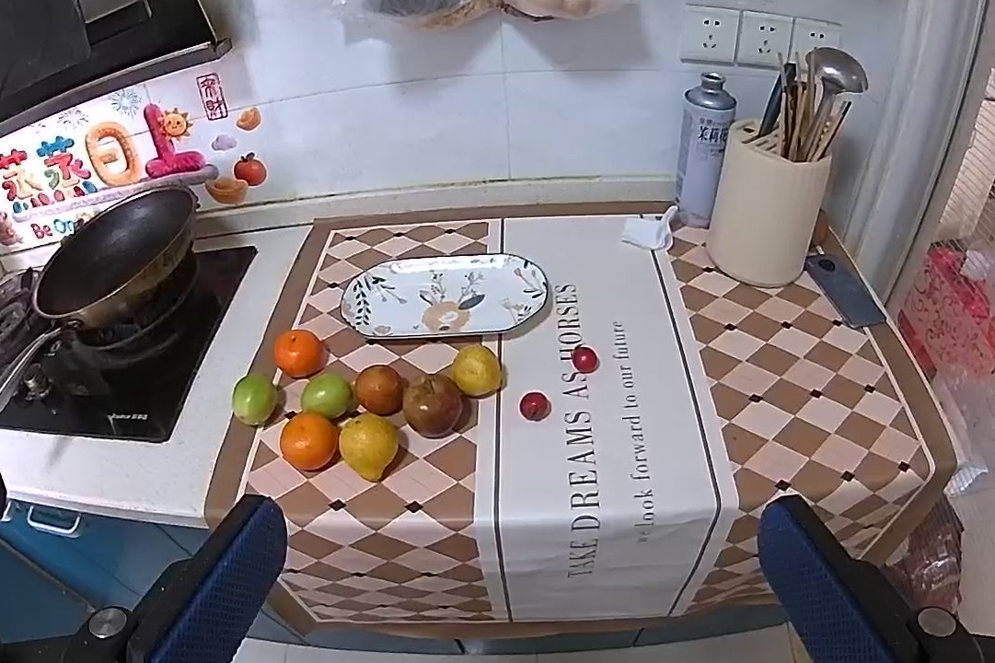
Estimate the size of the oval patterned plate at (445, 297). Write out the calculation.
Physical span ~ 28.5 cm
Opposite edges: (340, 302), (550, 291)
Span in the image = sqrt((550 - 340)**2 + (302 - 291)**2) = 210 px
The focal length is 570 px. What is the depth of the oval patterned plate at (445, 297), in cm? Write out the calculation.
Depth = focal length * physical span / span in the image = 570 * 28.5 / 210 = 77.4 cm
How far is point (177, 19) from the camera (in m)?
0.586
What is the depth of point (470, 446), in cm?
60.9
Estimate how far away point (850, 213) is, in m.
0.852
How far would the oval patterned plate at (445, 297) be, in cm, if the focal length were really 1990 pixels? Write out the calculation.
Depth = focal length * physical span / span in the image = 1990 * 28.5 / 210 = 270.1 cm
